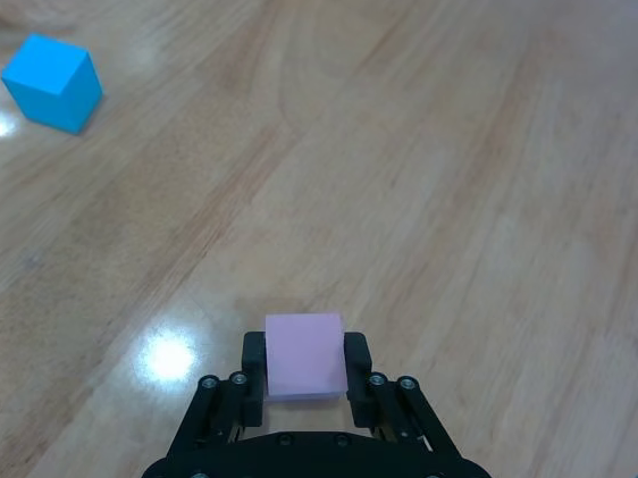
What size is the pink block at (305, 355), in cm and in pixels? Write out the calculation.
Physical size ≈ 2.8 cm
Edges: (304, 314), (307, 396)
Size in pixels = √((307 − 304)² + (396 − 314)²) = 82 px
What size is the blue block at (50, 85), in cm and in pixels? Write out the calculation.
Physical size ≈ 4.4 cm
Edges: (31, 118), (75, 45)
Size in pixels = √((75 − 31)² + (118 − 45)²) = 85 px
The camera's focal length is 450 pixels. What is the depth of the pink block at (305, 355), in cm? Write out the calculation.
Depth = focal length × physical size / size in pixels = 450 × 2.8 / 82 = 15.4 cm
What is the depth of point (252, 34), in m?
0.273
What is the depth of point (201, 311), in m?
0.200
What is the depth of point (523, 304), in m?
0.217
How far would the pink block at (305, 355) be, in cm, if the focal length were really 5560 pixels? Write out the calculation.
Depth = focal length × physical size / size in pixels = 5560 × 2.8 / 82 = 189.9 cm
